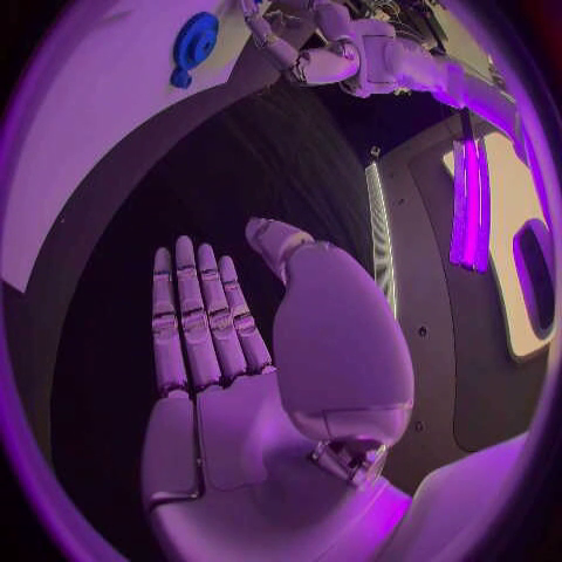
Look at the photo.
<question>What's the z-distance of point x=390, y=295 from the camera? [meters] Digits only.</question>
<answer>1.43</answer>
